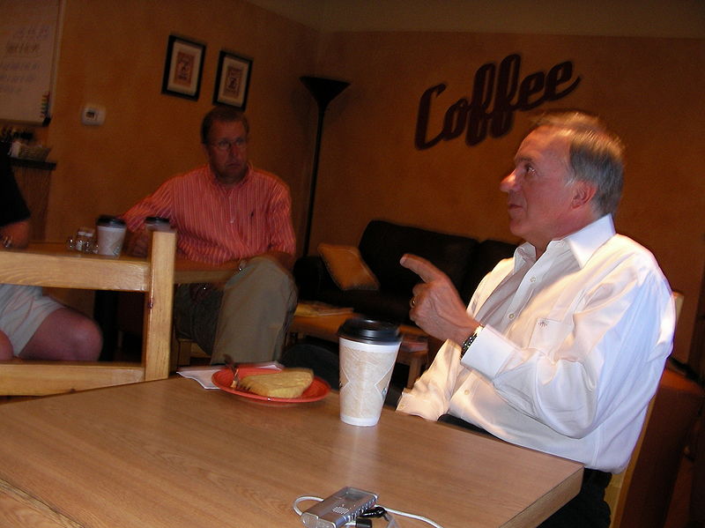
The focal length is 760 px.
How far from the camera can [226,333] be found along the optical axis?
275 centimetres

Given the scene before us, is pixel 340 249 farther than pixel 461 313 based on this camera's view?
Yes

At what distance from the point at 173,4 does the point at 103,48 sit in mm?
618

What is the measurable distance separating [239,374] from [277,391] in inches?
5.8

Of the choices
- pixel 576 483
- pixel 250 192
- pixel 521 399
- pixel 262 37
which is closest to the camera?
pixel 576 483

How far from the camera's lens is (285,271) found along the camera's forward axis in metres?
2.98

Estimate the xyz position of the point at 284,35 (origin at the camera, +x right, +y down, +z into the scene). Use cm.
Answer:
(-54, -179, 597)

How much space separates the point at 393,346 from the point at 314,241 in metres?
5.32

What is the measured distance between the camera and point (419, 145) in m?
5.76

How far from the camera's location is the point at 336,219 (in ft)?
20.5

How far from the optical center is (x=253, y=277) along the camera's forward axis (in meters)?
2.84

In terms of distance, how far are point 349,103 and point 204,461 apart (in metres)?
5.51

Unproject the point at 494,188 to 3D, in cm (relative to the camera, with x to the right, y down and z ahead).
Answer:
(101, -54, 539)

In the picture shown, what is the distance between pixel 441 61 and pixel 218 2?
167 cm

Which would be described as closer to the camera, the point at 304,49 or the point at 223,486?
the point at 223,486

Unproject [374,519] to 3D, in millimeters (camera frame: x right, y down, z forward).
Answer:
(22, 265, 789)

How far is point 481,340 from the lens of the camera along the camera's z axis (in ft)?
4.42

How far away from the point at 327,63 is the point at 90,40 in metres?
2.14

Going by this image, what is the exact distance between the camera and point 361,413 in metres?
1.11

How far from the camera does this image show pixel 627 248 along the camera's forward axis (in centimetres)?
156

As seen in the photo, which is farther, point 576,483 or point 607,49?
point 607,49

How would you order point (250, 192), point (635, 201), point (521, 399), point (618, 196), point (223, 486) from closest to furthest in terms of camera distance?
1. point (223, 486)
2. point (521, 399)
3. point (618, 196)
4. point (250, 192)
5. point (635, 201)

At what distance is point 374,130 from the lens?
602cm
